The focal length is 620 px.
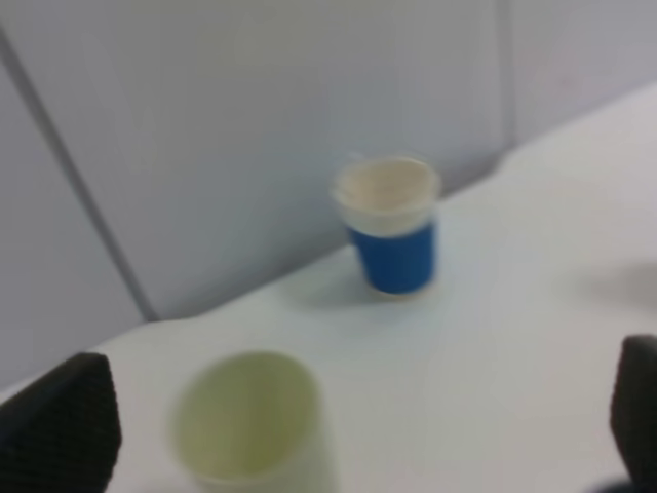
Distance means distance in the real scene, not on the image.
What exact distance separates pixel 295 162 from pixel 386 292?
136 mm

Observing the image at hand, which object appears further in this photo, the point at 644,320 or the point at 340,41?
the point at 340,41

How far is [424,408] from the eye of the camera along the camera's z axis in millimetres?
377

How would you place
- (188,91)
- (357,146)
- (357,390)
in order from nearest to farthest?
(357,390) < (188,91) < (357,146)

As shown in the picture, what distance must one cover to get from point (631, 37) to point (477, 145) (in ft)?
0.710

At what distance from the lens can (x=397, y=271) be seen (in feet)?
1.490

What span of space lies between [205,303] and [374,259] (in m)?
0.160

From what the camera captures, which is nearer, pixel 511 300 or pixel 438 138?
pixel 511 300

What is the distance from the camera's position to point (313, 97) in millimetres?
503

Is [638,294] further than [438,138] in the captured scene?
No

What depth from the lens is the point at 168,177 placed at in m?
0.483

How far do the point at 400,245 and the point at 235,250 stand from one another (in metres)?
0.161

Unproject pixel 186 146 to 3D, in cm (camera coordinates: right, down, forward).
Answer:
(-10.8, -7.4, 47.8)

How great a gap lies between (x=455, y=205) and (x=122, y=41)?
1.024 feet

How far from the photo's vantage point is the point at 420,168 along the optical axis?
0.465 meters

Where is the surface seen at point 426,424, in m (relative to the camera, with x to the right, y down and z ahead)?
(0.058, 0.106, 0.367)

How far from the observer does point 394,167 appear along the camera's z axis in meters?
0.475

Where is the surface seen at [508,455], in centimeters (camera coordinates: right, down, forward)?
(10.0, 11.7, 34.6)

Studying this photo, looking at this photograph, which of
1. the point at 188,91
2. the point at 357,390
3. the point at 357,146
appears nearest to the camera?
the point at 357,390

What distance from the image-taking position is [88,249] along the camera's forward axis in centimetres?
47.4

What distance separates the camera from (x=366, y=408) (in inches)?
15.04

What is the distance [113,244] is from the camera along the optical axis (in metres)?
0.482

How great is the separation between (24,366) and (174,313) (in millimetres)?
116
